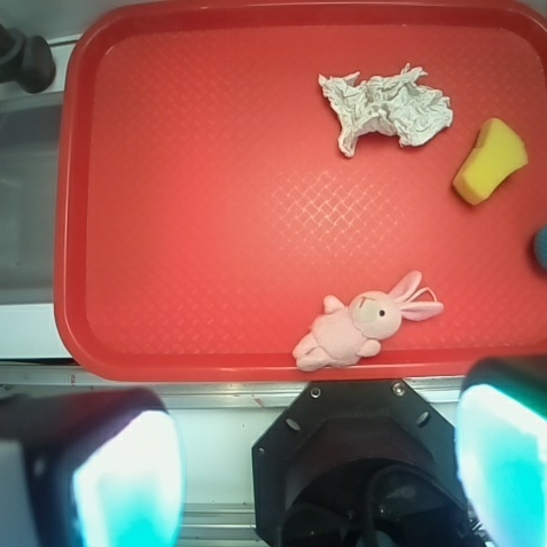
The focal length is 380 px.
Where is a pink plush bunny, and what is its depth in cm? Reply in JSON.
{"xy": [359, 323], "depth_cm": 24.9}
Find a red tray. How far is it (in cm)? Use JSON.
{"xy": [206, 206], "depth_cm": 28.3}
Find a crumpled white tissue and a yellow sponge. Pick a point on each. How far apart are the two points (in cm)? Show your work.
Crumpled white tissue: pixel (383, 108), depth ≈ 26.1 cm
Yellow sponge: pixel (491, 161), depth ≈ 26.4 cm
Offset in the image plane ≈ 8.5 cm
Depth offset = 26.4 − 26.1 = 0.3 cm
Total distance = √(offset in the image plane² + depth offset²) = √(8.5² + 0.3²) = 8.5 cm
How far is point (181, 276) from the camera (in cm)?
27.9
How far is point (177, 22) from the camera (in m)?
0.288
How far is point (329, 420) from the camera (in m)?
0.256
